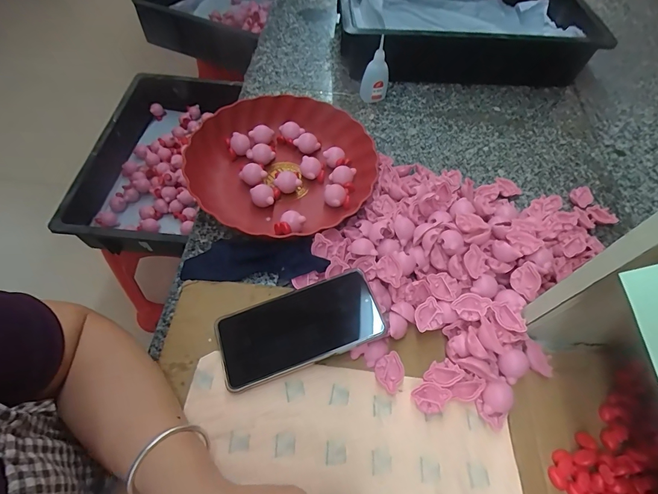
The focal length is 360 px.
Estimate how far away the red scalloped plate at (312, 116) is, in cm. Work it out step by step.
Opposite edges: (184, 166), (377, 166)
Physical size ≈ 25.8 cm
Size in pixels = 377 − 184 = 193 px
Depth = focal length × physical size / size in pixels = 360 × 25.8 / 193 = 48.1 cm
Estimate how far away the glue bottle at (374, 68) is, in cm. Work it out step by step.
Opposite edges: (384, 34), (370, 103)
Physical size ≈ 11.1 cm
Size in pixels = √((384 − 370)² + (103 − 34)²) = 70 px
Depth = focal length × physical size / size in pixels = 360 × 11.1 / 70 = 57.1 cm
